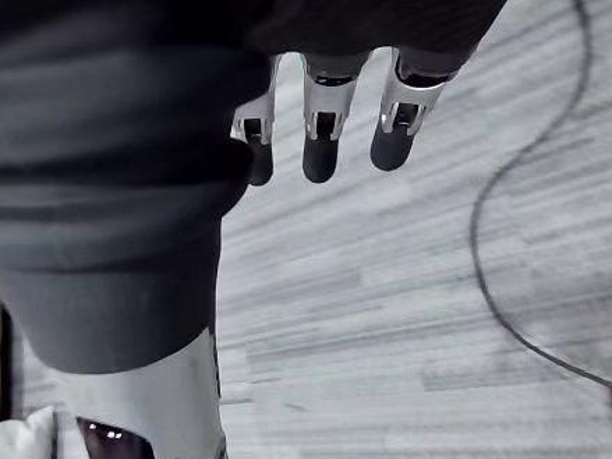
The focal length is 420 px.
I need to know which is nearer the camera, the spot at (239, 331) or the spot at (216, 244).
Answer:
the spot at (216, 244)
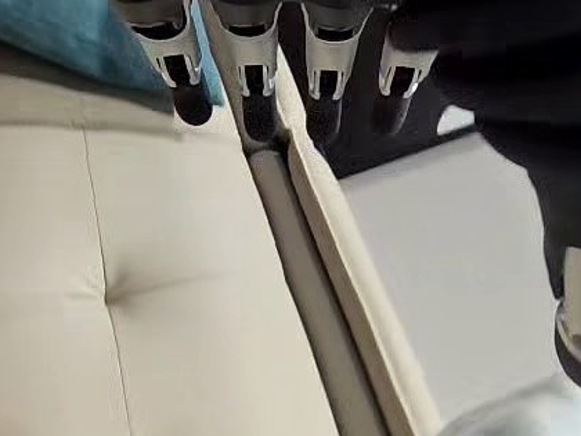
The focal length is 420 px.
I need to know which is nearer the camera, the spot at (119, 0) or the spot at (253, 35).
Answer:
the spot at (119, 0)
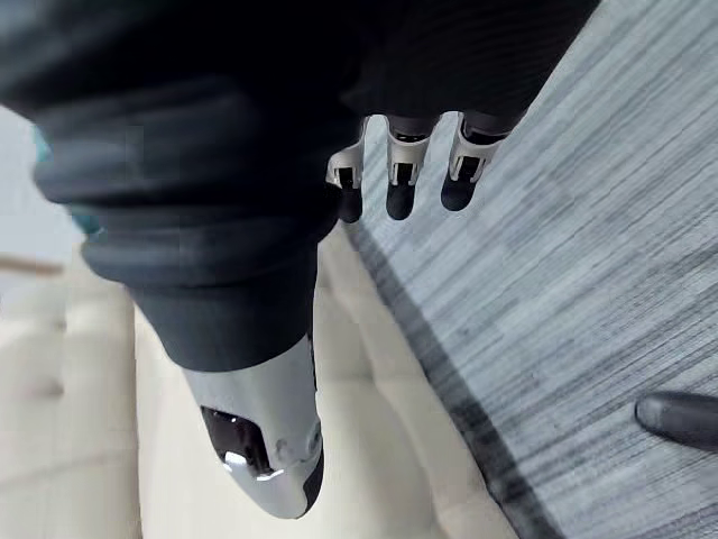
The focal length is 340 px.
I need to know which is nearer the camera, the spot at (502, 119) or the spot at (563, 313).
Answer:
the spot at (502, 119)
